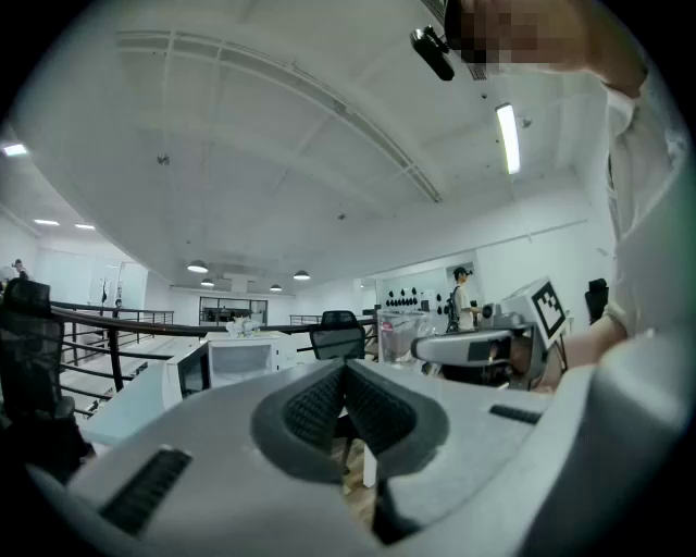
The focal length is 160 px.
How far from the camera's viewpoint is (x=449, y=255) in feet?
10.36

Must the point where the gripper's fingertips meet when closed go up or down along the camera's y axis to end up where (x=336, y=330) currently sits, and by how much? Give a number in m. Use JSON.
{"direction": "down", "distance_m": 0.393}

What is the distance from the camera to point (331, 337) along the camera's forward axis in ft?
4.31

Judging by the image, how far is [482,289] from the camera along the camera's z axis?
2.89 metres

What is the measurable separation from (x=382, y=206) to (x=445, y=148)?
1853 mm

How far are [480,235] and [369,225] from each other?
9.232 feet

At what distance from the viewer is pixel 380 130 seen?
68.84 inches

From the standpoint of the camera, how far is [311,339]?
1.24 metres

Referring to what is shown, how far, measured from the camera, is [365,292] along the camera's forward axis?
237.53 inches

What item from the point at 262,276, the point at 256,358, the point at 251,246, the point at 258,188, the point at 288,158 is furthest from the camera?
the point at 262,276

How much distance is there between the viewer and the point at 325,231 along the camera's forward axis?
186.50 inches

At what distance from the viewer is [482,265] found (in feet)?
9.49

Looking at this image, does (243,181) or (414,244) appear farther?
(414,244)

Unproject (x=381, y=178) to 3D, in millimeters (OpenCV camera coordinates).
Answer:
(665, -1936, 2885)

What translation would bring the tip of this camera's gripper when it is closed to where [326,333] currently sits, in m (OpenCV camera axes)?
(-0.175, 0.406, 1.195)

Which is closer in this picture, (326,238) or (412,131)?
(412,131)

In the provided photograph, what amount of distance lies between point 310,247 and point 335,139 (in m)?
3.89

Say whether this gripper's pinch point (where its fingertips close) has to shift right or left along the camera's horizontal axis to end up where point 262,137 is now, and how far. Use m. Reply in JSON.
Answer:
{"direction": "left", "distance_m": 1.243}

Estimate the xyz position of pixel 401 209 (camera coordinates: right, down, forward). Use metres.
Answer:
(1.394, -1.748, 3.885)

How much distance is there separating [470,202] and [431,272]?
2.65 m

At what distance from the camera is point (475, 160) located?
2143 millimetres

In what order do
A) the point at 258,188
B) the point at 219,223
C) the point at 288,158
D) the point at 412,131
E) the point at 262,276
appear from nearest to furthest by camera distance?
the point at 412,131 → the point at 288,158 → the point at 258,188 → the point at 219,223 → the point at 262,276

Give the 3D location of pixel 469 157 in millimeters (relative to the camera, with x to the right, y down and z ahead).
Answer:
(2168, -2148, 2114)

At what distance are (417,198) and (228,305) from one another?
715.1cm

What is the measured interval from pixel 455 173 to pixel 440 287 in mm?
3371

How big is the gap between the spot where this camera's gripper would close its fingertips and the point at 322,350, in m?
1.27

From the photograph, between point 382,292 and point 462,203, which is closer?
point 462,203
